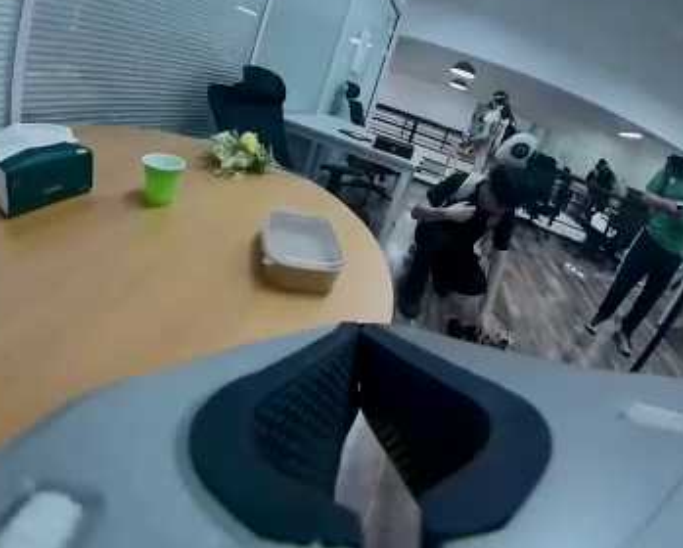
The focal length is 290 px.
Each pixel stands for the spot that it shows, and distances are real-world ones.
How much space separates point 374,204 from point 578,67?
11.540 feet

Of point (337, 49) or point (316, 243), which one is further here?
point (337, 49)

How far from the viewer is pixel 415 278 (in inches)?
68.25

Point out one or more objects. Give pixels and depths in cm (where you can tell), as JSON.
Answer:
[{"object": "green cup", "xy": [163, 177], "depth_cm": 43.6}, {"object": "beige tray", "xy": [300, 253]}, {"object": "green tissue box", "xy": [38, 173]}]

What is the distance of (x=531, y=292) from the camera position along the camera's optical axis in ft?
8.046

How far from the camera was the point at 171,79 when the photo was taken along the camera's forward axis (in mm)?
916

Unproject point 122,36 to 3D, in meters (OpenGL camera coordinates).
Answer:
(-0.748, 0.717, -0.630)

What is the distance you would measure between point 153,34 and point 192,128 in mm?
486

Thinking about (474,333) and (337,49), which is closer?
(474,333)

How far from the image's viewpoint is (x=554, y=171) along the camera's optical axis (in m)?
3.673

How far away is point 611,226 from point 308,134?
4.652m

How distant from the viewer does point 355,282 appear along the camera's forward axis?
1.571 feet

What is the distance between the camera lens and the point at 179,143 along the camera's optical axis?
0.751 m

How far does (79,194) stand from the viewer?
40.2 centimetres

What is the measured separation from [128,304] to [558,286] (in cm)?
345.3

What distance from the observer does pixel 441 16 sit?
9.607ft

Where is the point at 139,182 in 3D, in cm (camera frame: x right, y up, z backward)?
(-40.4, 15.8, -50.7)

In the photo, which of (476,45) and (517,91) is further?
(517,91)
